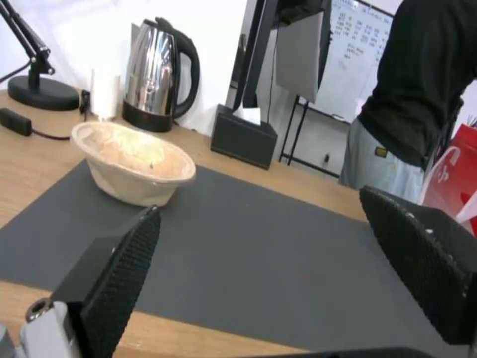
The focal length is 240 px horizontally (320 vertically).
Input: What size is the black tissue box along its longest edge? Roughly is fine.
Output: ~0.20m
